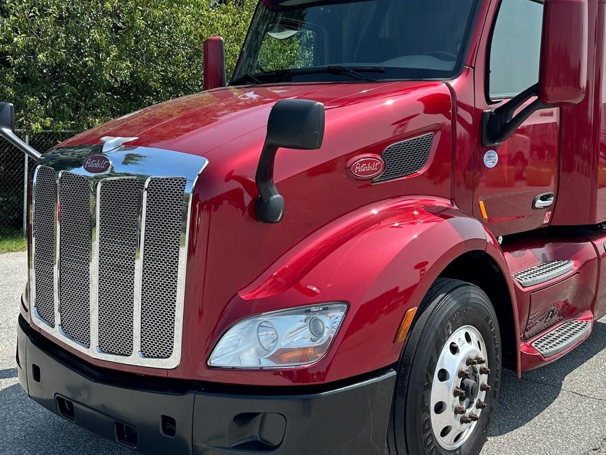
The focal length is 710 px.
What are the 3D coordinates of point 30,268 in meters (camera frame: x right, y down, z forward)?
(-1.37, 0.20, 3.73)

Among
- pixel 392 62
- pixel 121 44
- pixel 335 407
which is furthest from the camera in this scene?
pixel 121 44

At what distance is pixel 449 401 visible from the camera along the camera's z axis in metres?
3.31

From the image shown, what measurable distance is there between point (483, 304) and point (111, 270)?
176cm

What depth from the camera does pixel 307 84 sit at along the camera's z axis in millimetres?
4003

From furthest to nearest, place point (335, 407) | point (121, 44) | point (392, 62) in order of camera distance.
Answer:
1. point (121, 44)
2. point (392, 62)
3. point (335, 407)

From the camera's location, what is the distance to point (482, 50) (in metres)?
3.84

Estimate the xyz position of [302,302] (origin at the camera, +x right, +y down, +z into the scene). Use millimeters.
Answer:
(0, 296, 2848)

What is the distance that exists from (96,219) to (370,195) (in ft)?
4.01

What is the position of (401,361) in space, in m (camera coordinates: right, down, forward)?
(0.43, 0.58, 3.10)

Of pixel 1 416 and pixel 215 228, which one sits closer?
pixel 215 228

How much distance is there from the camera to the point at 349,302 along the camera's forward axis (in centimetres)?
285

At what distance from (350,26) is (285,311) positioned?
2.05 metres

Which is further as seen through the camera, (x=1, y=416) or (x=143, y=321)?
(x=1, y=416)

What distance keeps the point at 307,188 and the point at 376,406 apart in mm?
954

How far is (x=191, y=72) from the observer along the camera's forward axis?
39.0ft

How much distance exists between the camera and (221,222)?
2.87m

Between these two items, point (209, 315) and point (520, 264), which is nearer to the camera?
point (209, 315)

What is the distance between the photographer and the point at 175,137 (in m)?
3.18

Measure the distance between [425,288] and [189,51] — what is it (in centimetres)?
943

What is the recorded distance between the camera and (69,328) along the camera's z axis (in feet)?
11.1

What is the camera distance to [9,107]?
3.98 m

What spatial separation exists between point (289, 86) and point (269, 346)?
175cm
